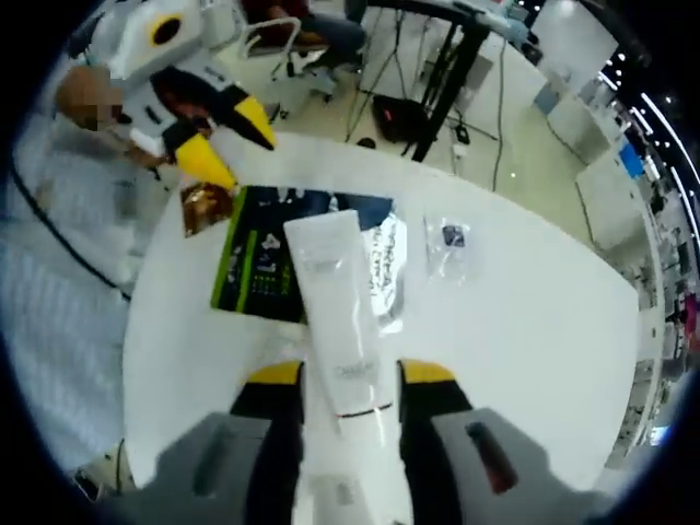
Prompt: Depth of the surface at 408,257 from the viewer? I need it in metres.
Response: 0.200

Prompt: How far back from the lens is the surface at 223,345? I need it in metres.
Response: 0.161

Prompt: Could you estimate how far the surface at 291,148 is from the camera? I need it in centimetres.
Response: 22.4

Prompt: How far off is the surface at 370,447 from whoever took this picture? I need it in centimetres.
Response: 14.7

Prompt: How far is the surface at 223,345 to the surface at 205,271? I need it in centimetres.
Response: 6.7

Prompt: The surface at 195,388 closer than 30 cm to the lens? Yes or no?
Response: yes

